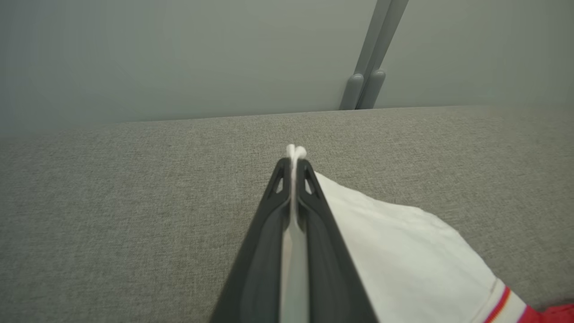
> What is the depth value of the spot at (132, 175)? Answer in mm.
142 mm
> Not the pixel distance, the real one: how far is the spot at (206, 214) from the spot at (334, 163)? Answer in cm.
9.1 cm
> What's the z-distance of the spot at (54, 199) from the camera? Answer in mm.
129 mm
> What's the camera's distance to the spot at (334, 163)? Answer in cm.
15.7 cm
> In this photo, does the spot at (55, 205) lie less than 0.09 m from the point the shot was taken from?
nope
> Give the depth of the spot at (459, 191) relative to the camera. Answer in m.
0.147 m
